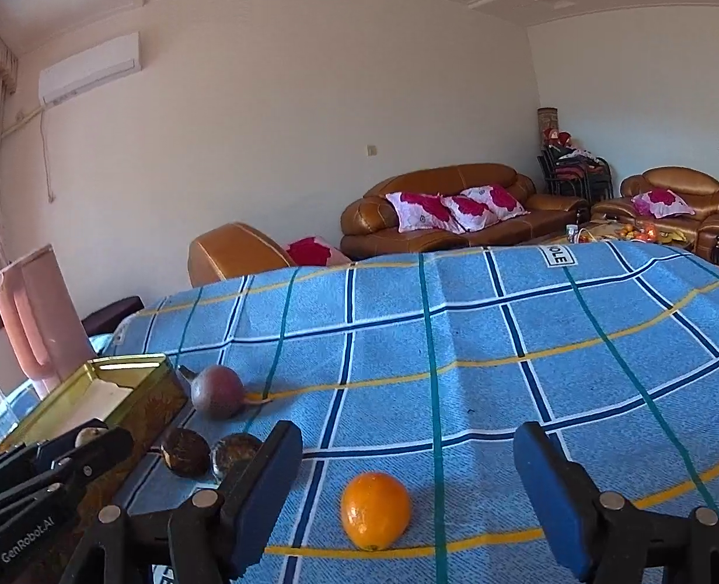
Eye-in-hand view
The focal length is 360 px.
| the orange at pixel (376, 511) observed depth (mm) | 146 |
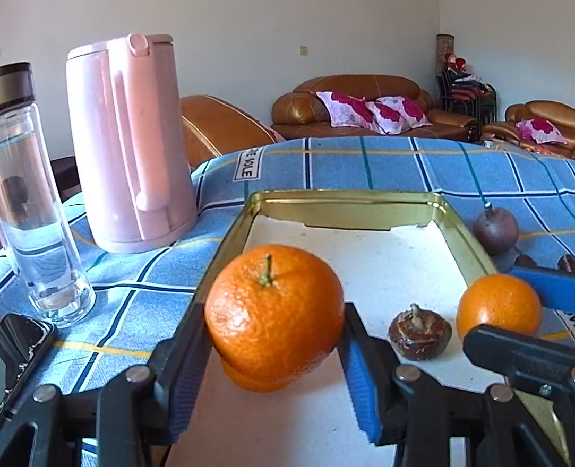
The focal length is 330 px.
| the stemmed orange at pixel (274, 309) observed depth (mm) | 92 |
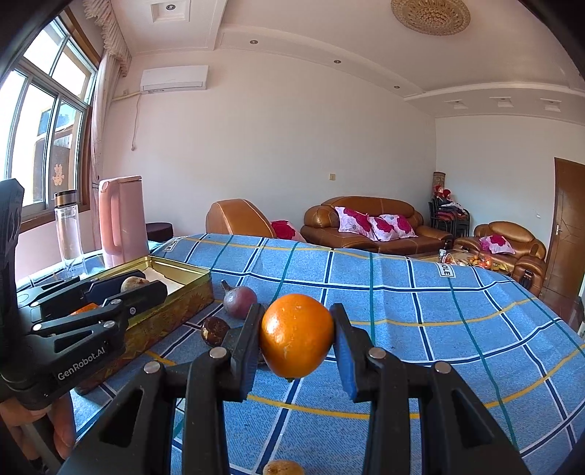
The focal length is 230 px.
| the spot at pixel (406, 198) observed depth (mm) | 3540 |
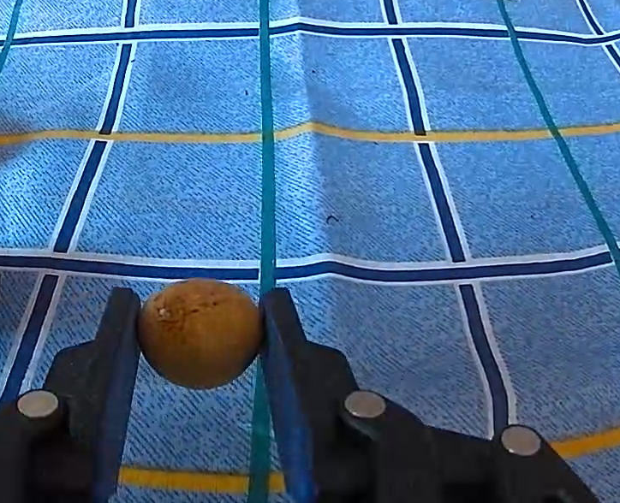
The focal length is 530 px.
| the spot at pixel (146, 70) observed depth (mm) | 258 |
